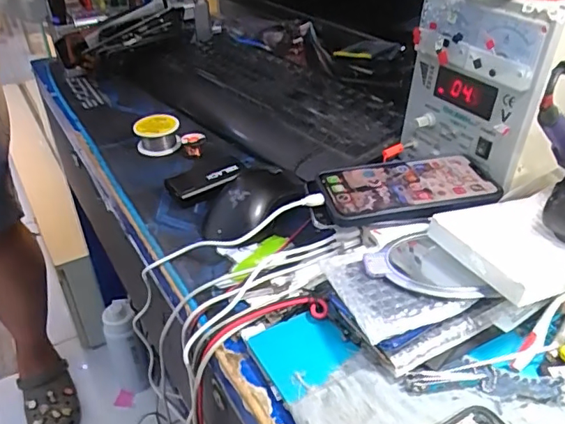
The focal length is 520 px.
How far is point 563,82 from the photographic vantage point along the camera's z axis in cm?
48.4

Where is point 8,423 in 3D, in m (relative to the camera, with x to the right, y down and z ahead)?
(-0.716, 0.552, 1.359)

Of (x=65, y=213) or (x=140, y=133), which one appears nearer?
(x=140, y=133)

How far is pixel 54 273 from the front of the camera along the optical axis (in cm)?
126.6

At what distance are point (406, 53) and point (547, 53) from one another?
0.838 ft

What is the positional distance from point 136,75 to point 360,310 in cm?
62.8

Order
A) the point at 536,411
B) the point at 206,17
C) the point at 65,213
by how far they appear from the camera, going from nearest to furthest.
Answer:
the point at 536,411, the point at 206,17, the point at 65,213

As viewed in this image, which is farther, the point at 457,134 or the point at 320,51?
the point at 320,51

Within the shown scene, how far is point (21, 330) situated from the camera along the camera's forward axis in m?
1.208

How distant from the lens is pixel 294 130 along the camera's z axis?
2.163ft

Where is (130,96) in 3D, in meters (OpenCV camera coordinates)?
(-0.240, -0.182, 0.824)

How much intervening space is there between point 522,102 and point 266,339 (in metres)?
0.307

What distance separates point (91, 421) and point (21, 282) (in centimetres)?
44.3

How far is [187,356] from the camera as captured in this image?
428 mm

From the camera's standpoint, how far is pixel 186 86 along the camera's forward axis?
0.839 metres

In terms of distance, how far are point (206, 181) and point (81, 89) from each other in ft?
1.257

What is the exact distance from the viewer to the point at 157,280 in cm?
52.8

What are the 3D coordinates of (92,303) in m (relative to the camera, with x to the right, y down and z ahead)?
(-0.490, 0.235, 1.344)

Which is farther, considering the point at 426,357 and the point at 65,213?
the point at 65,213

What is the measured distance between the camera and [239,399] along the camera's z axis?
1.297 feet

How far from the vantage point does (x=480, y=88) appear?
50.3cm

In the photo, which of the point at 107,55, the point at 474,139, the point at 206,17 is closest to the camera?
the point at 474,139

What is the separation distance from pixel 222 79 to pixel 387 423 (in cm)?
55.3
